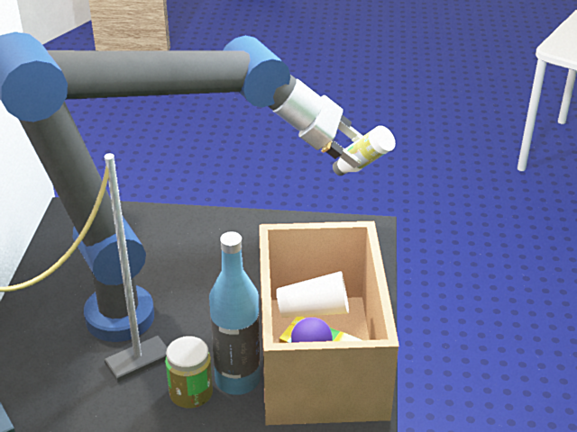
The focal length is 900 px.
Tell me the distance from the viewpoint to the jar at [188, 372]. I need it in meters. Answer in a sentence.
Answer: The estimated depth of the jar at [188, 372] from the camera is 1.41 meters.
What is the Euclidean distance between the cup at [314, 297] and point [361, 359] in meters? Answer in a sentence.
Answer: The direct distance between the cup at [314, 297] and point [361, 359] works out to 0.16 meters.
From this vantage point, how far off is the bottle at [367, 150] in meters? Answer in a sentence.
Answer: The camera's distance to the bottle at [367, 150] comes out to 1.66 meters.
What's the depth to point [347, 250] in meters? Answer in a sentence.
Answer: From the lens, point [347, 250] is about 1.60 meters away.
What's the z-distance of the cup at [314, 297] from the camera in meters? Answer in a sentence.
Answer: The cup at [314, 297] sits 1.48 meters from the camera.
